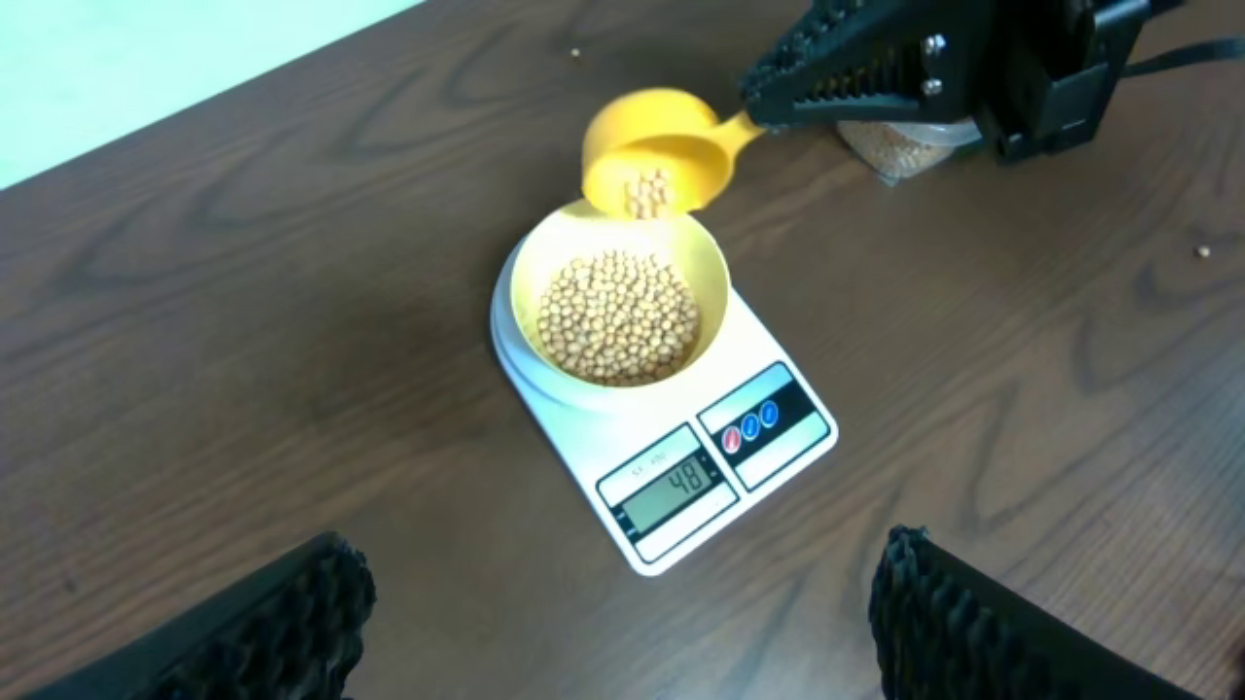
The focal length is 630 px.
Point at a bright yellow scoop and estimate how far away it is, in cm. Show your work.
Position in the image: (654, 129)
Edge pixels: (584, 152), (738, 152)
Span in the image = 738 − 584 = 154 px
True span ≈ 6.2 cm
Depth = focal length × true span / span in the image = 630 × 6.2 / 154 = 25.4 cm
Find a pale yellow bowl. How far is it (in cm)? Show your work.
Position in the image: (576, 234)
Edge pixels: (511, 283), (725, 314)
Span in the image = √((725 − 511)² + (314 − 283)²) = 216 px
True span ≈ 11.9 cm
Depth = focal length × true span / span in the image = 630 × 11.9 / 216 = 34.7 cm
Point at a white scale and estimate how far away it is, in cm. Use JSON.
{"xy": [675, 465], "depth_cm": 37.4}
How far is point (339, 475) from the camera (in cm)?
38.0
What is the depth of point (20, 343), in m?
0.402
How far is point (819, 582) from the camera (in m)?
0.371
